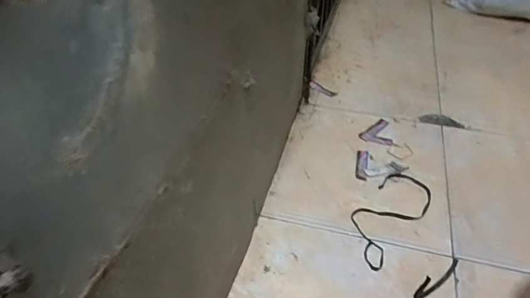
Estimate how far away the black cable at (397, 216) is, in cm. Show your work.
Opposite edges: (425, 185), (364, 260)
True span ≈ 18.3 cm
Apparent span = √((425 − 364)² + (260 − 185)²) = 97 px
Focal length ≈ 420 px
Distance from the camera = focal length × true span ÷ apparent span = 420 × 18.3 ÷ 97 = 79.2 cm
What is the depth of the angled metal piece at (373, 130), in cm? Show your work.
Opposite edges: (361, 139), (391, 139)
True span ≈ 7.3 cm
Apparent span = 391 − 361 = 30 px
Distance from the camera = focal length × true span ÷ apparent span = 420 × 7.3 ÷ 30 = 102.2 cm
